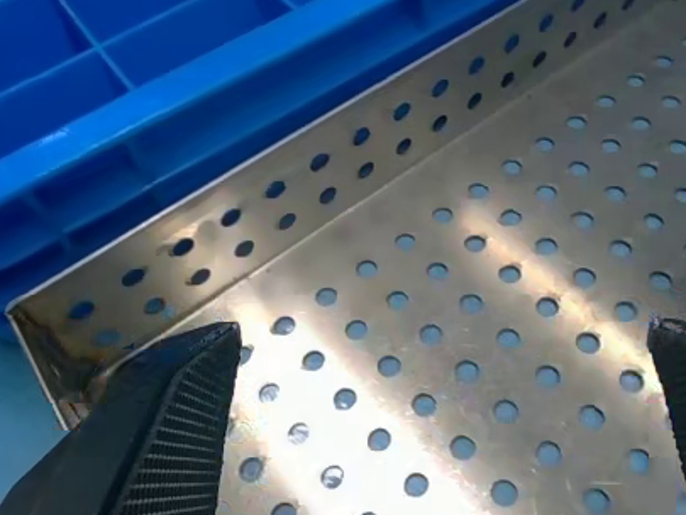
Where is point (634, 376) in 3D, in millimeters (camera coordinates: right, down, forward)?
(82, 34, 185)

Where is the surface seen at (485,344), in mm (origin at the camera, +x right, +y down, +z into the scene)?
(42, 26, 196)

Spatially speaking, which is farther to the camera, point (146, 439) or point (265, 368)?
point (265, 368)

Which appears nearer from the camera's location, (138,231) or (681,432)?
(681,432)

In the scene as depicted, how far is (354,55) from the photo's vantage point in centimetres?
20.4

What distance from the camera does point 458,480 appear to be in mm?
174

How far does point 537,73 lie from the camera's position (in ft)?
0.816

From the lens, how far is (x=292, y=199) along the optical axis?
20.8 centimetres

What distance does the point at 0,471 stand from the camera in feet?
0.633

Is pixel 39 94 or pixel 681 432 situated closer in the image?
pixel 681 432

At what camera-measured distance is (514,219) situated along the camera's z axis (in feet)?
0.729

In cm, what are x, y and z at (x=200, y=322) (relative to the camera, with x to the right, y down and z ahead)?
(-4.4, 2.0, 21.0)

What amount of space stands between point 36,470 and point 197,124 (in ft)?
0.442

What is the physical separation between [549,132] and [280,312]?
0.116 m

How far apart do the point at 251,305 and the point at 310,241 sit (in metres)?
0.030

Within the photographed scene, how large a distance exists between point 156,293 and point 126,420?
0.132m

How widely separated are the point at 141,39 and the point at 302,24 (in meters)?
0.068

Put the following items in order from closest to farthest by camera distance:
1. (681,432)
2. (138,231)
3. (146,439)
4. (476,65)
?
(146,439) < (681,432) < (138,231) < (476,65)

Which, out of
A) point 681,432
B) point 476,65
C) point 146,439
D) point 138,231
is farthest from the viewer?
point 476,65

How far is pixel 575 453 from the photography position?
17.4 cm

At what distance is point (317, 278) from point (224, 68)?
72 millimetres

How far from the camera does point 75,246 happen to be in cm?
18.7

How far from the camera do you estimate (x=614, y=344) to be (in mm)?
191
